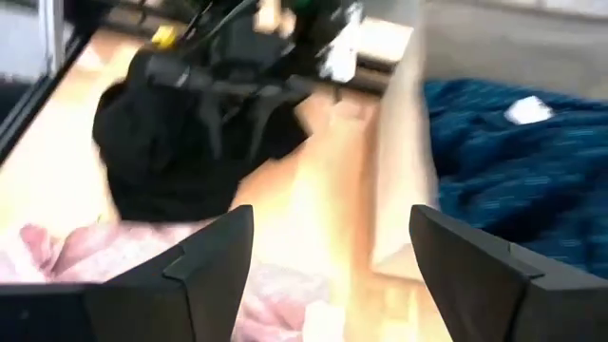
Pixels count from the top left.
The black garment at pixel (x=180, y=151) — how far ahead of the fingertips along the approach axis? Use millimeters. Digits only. 291
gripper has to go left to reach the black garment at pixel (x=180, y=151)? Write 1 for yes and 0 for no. 1
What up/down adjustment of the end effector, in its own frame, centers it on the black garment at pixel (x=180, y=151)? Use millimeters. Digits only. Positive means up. -62
